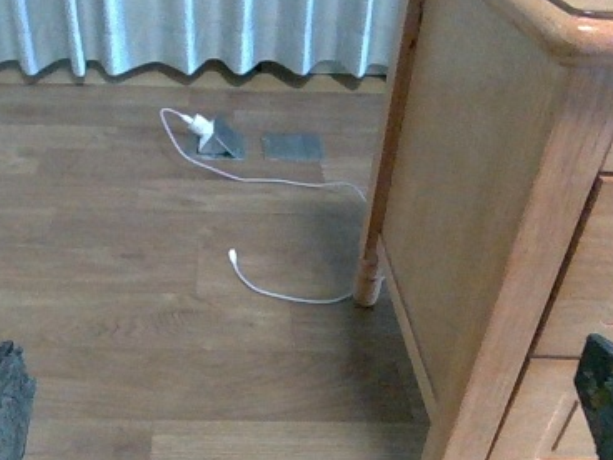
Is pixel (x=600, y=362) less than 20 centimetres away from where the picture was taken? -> yes
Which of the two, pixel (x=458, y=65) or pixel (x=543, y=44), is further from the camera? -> pixel (x=458, y=65)
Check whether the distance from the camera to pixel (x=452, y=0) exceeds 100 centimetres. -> no
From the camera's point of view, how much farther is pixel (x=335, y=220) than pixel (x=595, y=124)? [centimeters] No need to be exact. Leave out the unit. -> 77
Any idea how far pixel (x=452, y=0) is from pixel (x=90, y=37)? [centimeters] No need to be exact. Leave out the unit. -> 115
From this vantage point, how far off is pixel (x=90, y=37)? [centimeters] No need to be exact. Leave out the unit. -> 153
